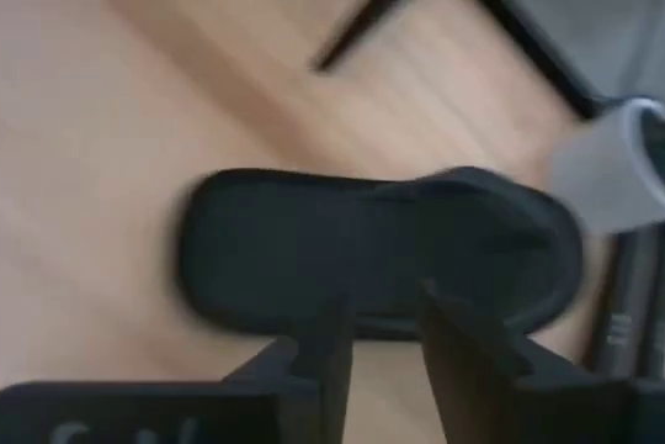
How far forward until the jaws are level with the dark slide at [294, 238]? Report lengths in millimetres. Roughly 94 mm.
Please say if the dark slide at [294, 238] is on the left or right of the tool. Pretty sure it's left.
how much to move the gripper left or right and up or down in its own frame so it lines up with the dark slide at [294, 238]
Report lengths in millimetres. It's 40 mm left and 24 mm down in the gripper's frame.
